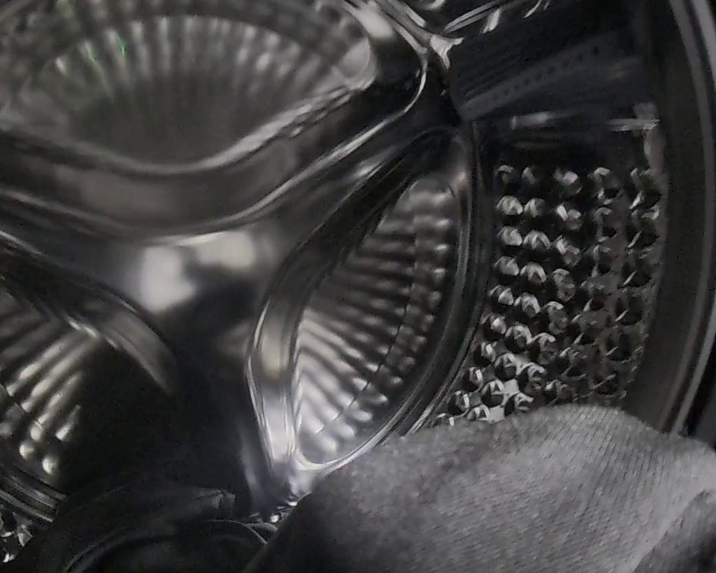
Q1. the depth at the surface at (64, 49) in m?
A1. 0.162 m

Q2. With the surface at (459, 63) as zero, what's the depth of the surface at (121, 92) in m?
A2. -0.068 m

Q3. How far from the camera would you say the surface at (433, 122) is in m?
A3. 0.286 m

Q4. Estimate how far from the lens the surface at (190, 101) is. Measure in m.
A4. 0.196 m

